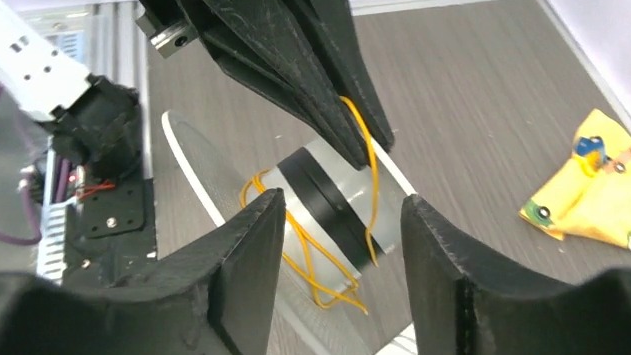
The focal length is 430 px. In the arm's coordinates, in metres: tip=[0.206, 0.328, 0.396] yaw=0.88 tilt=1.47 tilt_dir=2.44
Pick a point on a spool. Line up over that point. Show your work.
Spool: pixel (327, 188)
Where the gripper would land: (325, 274)
Gap right in the picture ≈ -0.002 m
Gap up in the picture ≈ 0.032 m
Picture right, in the arm's axes = (cos(yaw), sin(yaw)) = (cos(0.88), sin(0.88)) = (0.637, 0.771)
Picture up, in the arm's axes = (-sin(yaw), cos(yaw)) = (-0.771, 0.637)
Move = gap right * picture right + gap up * picture up = -0.002 * (0.637, 0.771) + 0.032 * (-0.771, 0.637) = (-0.026, 0.019) m
Goal = tip + move = (0.206, 0.328) + (-0.026, 0.019) = (0.180, 0.347) m
Length of the move = sqrt((-0.026)^2 + 0.019^2) = 0.032 m
Lined up to begin with (within 0.02 m)? 0.032 >= 0.02, so no
